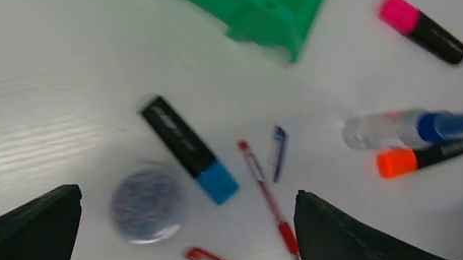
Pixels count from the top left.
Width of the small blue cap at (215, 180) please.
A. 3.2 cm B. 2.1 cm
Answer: A
